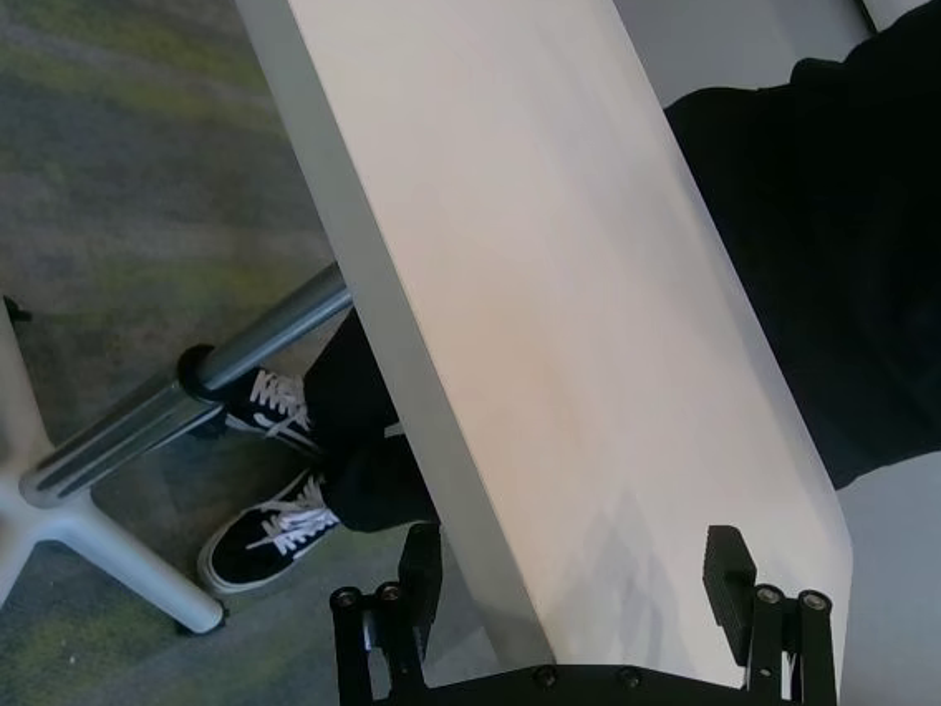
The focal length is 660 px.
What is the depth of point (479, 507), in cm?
14.2
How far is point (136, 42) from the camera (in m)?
1.093
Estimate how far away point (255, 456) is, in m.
0.997
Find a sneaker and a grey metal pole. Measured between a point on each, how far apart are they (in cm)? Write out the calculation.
Sneaker: pixel (259, 544), depth ≈ 89.3 cm
Grey metal pole: pixel (159, 411), depth ≈ 52.4 cm
Difference in the image plane ≈ 22.1 cm
Depth difference = 89.3 - 52.4 = 36.9 cm
Total distance = √(difference in the image plane² + depth difference²) = √(22.1² + 36.9²) = 43.0 cm
